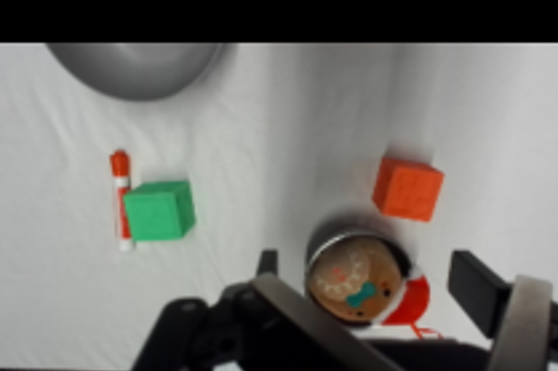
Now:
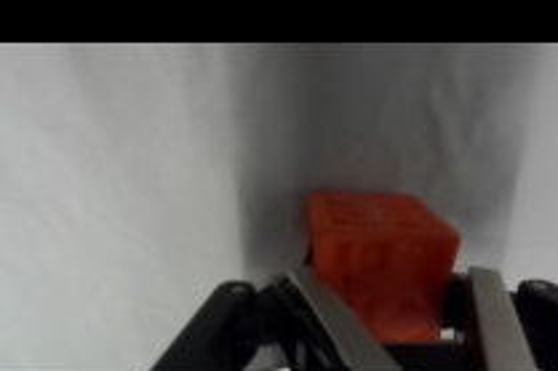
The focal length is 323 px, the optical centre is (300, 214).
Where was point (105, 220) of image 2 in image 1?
[280, 165]
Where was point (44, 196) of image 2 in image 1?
[257, 151]
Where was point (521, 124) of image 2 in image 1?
[461, 144]
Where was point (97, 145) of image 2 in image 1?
[286, 132]
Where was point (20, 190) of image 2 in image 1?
[247, 148]
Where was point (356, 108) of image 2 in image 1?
[395, 130]
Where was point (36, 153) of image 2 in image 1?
[259, 133]
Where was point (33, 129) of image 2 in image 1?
[261, 123]
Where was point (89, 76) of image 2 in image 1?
[291, 104]
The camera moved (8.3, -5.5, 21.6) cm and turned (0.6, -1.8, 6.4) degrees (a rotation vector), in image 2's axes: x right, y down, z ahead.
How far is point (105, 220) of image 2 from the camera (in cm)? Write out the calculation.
Same point in image 1: (280, 165)
Lens distortion: small
With the camera's turn undone = (280, 165) rotated by (-0.6, 1.8, -6.4) degrees = (285, 170)
Shift in x = 285 - 105 = 180 px
Pixels from centre = 285 - 300 = -15 px
Depth = (focal length * move right - pixels from centre * move ahead) / shift = (323 * 8.3 - (-15) * 21.6) / 180 = (2680.9 - (-324)) / 180 = 3004.9 / 180 = 16.7 cm
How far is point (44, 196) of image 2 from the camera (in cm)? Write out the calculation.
Same point in image 1: (257, 151)
Lens distortion: small
With the camera's turn undone = (257, 151) rotated by (-0.6, 1.8, -6.4) degrees = (261, 159)
Shift in x = 261 - 44 = 217 px
Pixels from centre = 261 - 300 = -39 px
Depth = (focal length * move right - pixels from centre * move ahead) / shift = (323 * 8.3 - (-39) * 21.6) / 217 = (2680.9 - (-842.4)) / 217 = 3523.3 / 217 = 16.2 cm
